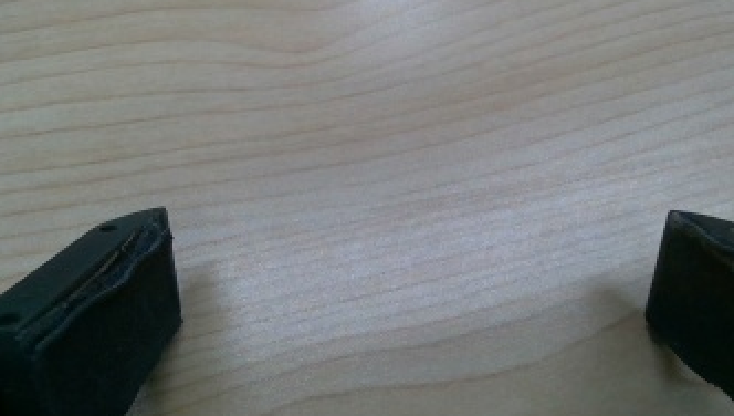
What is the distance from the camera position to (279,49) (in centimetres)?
15.9

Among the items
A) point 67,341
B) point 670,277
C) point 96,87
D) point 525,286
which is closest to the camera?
point 67,341

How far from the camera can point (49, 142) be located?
14.5cm

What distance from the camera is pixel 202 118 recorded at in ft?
0.485

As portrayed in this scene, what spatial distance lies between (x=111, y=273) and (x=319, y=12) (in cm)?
12.1

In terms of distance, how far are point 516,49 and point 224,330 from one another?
0.124 meters

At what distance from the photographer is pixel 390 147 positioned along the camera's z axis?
0.468 ft

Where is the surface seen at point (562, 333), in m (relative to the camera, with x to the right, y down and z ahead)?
(0.050, 0.032, 0.121)

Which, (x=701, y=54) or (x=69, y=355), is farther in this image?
(x=701, y=54)

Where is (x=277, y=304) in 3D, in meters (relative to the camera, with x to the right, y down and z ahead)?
(-0.023, 0.025, 0.124)

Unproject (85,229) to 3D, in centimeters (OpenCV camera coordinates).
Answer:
(-8.0, 0.6, 13.4)

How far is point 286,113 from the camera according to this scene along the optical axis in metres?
0.148

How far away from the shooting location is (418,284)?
126 millimetres

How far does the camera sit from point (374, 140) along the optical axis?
144 millimetres

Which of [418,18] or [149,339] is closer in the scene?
[149,339]

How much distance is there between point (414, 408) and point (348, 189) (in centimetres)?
6.1

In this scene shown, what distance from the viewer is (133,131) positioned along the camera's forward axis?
5.75 inches

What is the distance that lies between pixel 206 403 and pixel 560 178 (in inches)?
4.44

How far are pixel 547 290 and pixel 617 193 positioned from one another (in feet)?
0.122

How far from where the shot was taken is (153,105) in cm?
15.0

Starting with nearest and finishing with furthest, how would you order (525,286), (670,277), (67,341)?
(67,341)
(670,277)
(525,286)

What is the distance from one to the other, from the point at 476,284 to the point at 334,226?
41 mm

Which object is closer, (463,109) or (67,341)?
(67,341)
